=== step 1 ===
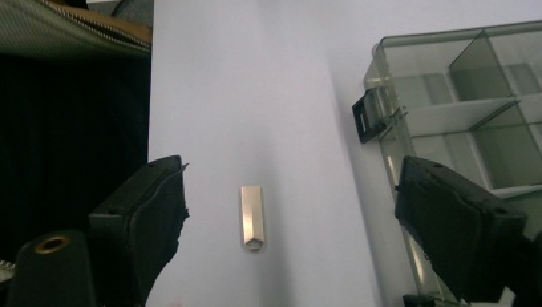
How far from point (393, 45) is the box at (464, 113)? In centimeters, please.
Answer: 5.7
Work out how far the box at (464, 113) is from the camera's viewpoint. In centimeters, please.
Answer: 16.8
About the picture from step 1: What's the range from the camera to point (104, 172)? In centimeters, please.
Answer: 21.6
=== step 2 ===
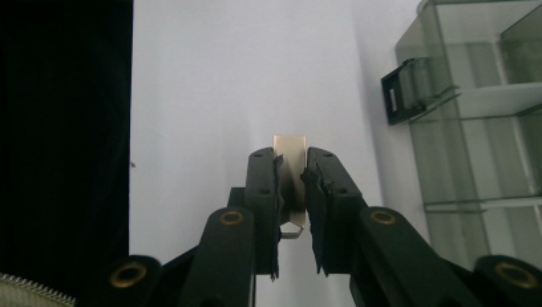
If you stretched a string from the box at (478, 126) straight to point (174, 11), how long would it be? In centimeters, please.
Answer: 18.9
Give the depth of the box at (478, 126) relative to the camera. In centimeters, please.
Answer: 16.3
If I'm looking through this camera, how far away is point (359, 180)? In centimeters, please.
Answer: 15.7
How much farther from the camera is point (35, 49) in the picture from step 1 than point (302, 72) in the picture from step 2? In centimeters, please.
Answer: 3.8
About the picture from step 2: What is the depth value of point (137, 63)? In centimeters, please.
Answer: 16.3
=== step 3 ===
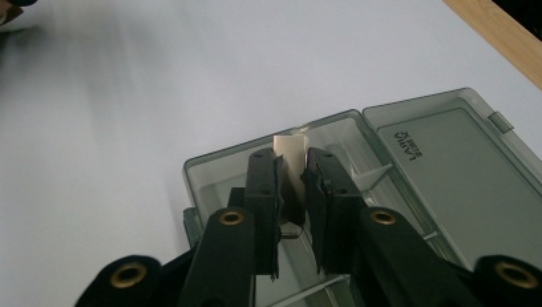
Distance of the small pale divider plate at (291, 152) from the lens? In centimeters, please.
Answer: 10.1
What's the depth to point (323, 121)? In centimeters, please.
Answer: 21.0
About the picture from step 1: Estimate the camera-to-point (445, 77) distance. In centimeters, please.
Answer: 20.9
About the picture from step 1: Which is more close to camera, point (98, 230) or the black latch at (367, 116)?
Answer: point (98, 230)
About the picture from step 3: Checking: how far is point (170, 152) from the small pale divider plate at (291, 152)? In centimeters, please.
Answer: 15.8
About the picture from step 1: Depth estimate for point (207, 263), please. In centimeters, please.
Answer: 16.8
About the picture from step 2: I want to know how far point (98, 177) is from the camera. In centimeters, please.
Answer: 17.8
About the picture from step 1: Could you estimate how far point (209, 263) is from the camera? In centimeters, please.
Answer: 16.8
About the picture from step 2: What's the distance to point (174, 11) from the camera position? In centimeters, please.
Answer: 17.2
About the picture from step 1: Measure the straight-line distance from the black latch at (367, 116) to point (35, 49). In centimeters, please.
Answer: 23.9
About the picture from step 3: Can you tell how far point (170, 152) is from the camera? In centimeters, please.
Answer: 23.2
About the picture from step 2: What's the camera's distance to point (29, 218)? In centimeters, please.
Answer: 16.0
